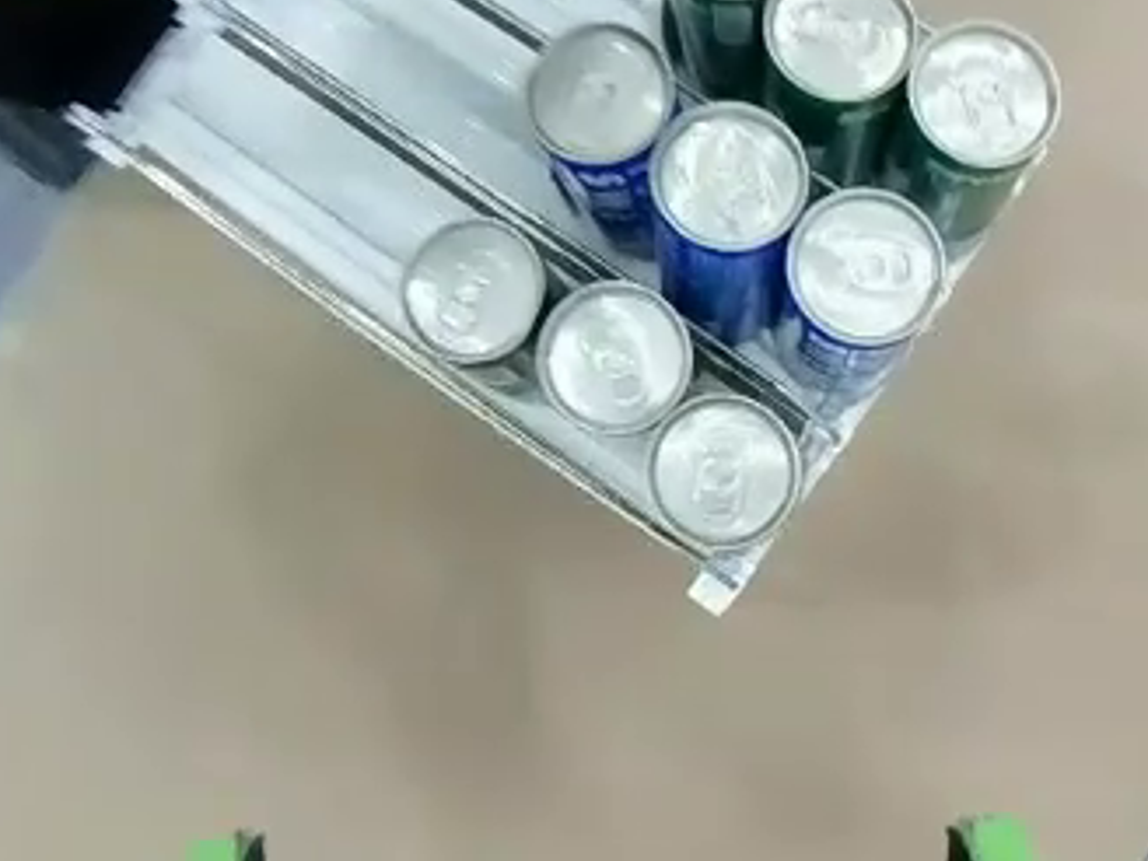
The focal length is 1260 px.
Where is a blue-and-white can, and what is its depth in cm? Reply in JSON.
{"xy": [726, 166], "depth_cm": 40.7}
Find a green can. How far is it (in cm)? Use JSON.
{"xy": [834, 26], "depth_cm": 40.7}
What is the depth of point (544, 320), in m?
0.445
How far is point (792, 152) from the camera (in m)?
0.406
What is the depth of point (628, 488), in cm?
52.9
